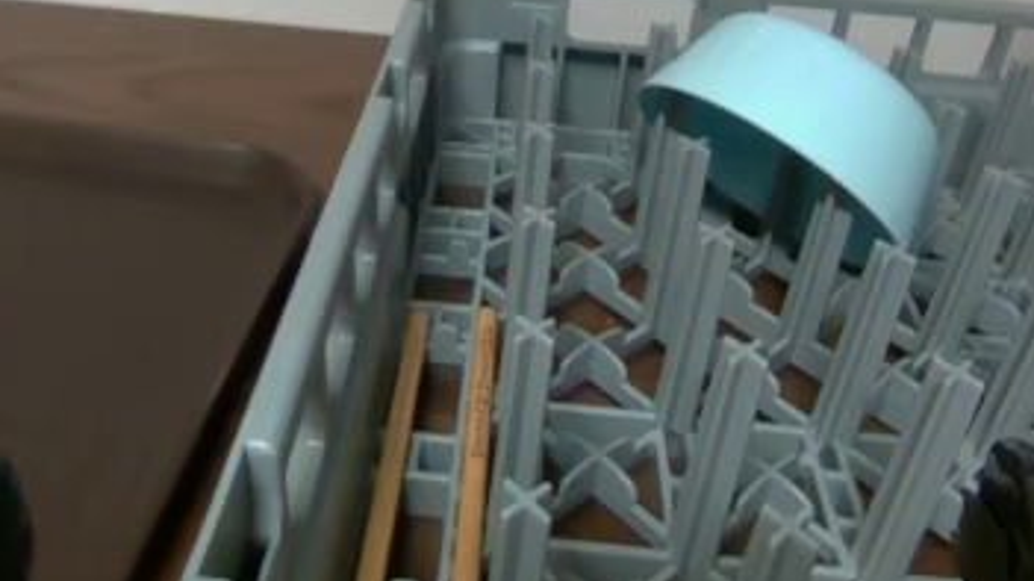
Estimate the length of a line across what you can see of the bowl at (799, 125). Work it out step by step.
Actual span ≈ 10.4 cm
Edges: (706, 33), (910, 237)
Span in pixels = sqrt((910 - 706)^2 + (237 - 33)^2) = 288 px
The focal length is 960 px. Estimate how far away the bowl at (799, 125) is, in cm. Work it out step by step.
Distance = focal length * actual span / span in pixels = 960 * 10.4 / 288 = 34.7 cm
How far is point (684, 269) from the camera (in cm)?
35.7
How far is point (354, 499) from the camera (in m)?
0.268
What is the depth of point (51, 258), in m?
0.396
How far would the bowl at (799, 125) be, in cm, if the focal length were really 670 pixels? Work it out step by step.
Distance = focal length * actual span / span in pixels = 670 * 10.4 / 288 = 24.2 cm
